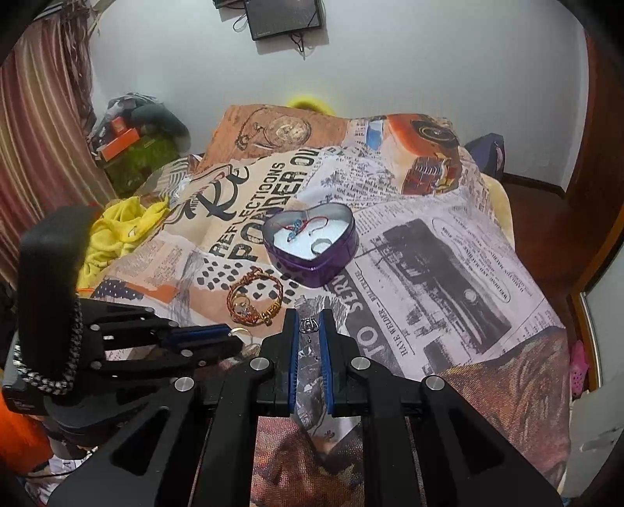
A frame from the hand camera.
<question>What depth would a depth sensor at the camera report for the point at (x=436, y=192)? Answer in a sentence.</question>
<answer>Looking through the camera, the point at (x=436, y=192) is about 339 millimetres away.</answer>
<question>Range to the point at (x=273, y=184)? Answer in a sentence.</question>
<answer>The point at (x=273, y=184) has a depth from the camera of 375 millimetres.</answer>
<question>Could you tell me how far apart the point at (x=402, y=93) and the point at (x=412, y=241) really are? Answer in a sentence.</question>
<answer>Measured point to point, the point at (x=402, y=93) and the point at (x=412, y=241) are 1307 millimetres apart.</answer>
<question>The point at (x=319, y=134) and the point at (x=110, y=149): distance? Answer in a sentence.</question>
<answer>Measured point to point, the point at (x=319, y=134) and the point at (x=110, y=149) are 1417 millimetres apart.</answer>
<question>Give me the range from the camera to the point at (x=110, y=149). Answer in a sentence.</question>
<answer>The point at (x=110, y=149) appears at a camera distance of 1054 millimetres.</answer>
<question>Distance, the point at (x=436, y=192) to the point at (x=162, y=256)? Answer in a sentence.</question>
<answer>A string stretched from the point at (x=436, y=192) to the point at (x=162, y=256) would measure 412 millimetres.</answer>
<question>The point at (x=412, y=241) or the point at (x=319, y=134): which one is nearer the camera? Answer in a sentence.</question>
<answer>The point at (x=412, y=241) and the point at (x=319, y=134) differ in depth, and the closer of them is the point at (x=412, y=241).</answer>
